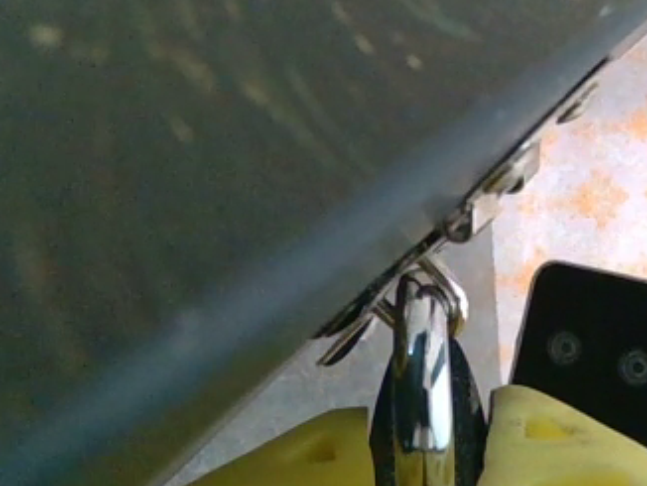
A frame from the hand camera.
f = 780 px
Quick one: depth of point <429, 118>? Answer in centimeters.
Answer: approx. 6.5 cm
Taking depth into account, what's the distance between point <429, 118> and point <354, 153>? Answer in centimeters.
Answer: approx. 0.9 cm
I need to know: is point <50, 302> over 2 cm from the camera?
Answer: yep
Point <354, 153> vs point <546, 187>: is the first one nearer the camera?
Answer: yep
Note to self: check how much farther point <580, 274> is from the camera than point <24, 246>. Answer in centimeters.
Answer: approx. 15.0 cm
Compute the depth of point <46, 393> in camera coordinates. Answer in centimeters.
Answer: approx. 4.8 cm
